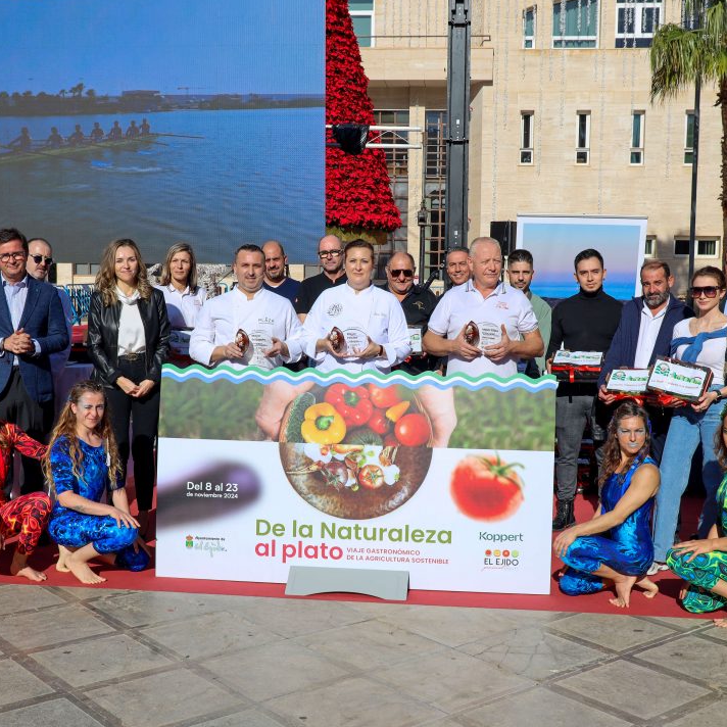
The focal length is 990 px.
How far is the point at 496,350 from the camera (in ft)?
19.3

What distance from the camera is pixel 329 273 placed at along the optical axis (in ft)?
25.4

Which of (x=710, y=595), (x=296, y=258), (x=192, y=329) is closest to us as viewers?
(x=710, y=595)

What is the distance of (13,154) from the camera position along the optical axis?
57.1ft

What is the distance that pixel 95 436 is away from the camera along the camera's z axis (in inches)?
224

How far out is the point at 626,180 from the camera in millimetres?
30312

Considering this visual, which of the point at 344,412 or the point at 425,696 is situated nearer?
the point at 425,696

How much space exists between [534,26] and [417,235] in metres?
7.38

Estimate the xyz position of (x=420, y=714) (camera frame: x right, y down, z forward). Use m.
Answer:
(0.22, 1.35, 3.80)

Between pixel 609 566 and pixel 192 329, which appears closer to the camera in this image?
pixel 609 566

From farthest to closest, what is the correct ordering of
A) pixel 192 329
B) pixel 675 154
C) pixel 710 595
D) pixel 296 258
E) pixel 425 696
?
pixel 675 154
pixel 296 258
pixel 192 329
pixel 710 595
pixel 425 696

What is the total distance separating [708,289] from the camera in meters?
5.75

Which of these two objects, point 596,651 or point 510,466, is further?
point 510,466

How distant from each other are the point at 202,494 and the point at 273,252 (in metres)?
2.86

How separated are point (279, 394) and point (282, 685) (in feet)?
5.98

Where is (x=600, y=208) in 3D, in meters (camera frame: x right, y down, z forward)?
(7.30, -4.76, 30.50)

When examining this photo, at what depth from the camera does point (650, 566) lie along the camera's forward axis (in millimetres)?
5442

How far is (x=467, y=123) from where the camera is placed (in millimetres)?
8143

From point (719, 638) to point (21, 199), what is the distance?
15758mm

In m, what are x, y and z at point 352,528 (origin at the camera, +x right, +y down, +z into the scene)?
(-0.06, 0.90, 5.41)

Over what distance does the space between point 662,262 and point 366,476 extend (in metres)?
2.38

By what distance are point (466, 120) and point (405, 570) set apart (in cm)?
411

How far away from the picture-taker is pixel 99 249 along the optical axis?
17898 millimetres
